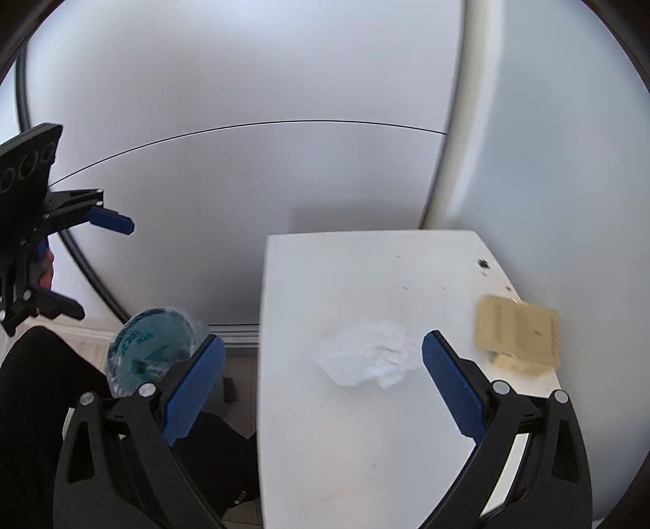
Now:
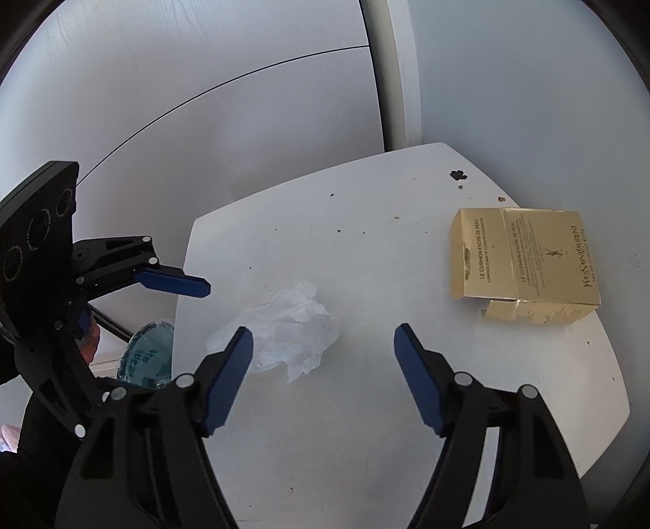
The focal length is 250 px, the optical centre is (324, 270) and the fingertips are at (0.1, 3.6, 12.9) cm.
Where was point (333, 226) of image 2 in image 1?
[401, 282]
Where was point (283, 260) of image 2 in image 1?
[365, 299]
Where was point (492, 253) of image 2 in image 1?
[503, 326]
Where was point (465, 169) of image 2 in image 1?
[488, 259]
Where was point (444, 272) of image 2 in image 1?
[470, 332]
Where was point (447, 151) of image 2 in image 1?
[477, 241]
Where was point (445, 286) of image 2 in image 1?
[470, 340]
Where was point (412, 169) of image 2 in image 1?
[453, 251]
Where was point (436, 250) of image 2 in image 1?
[466, 317]
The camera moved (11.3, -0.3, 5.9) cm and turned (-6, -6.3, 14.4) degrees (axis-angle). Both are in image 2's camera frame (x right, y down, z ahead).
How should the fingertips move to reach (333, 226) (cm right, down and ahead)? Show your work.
In image 1: (401, 282)
Lens distortion: small
Corrected for the turn = (401, 282) rotated by (6, 6.3, -14.4) degrees = (430, 232)
Parallax in x = 430 - 333 = 97 px
Pixels from centre = 430 - 324 = 106 px
Depth = (focal length * move right - pixels from centre * move ahead) / parallax = (250 * 11.3 - 106 * 5.9) / 97 = (2825 - 625.4) / 97 = 2199.6 / 97 = 22.7 cm
Right of the camera = (x - centre x) * depth / focal length = (333 - 324) * 22.7 / 250 = 0.8 cm
Down from the camera = (y - centre y) * depth / focal length = (226 - 270) * 22.7 / 250 = -4.0 cm
From the fingertips = (right, down, depth) - fingertips = (0.8, -4.0, 22.7) - (0.1, 3.6, 12.9) = (0.7, -7.6, 9.8) cm
Is that point where the fingertips would close? no
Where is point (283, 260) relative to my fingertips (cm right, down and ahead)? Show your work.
In image 1: (365, 299)
Lens distortion: small
Corrected for the turn = (365, 299) rotated by (6, 6.3, -14.4) degrees = (396, 259)
Parallax in x = 396 - 283 = 113 px
Pixels from centre = 396 - 324 = 72 px
Depth = (focal length * move right - pixels from centre * move ahead) / parallax = (250 * 11.3 - 72 * 5.9) / 113 = (2825 - 424.8) / 113 = 2400.2 / 113 = 21.2 cm
Right of the camera = (x - centre x) * depth / focal length = (283 - 324) * 21.2 / 250 = -3.5 cm
Down from the camera = (y - centre y) * depth / focal length = (260 - 270) * 21.2 / 250 = -0.8 cm
From the fingertips = (right, down, depth) - fingertips = (-3.5, -0.8, 21.2) - (0.1, 3.6, 12.9) = (-3.6, -4.4, 8.3) cm
Is that point where the fingertips would close? no
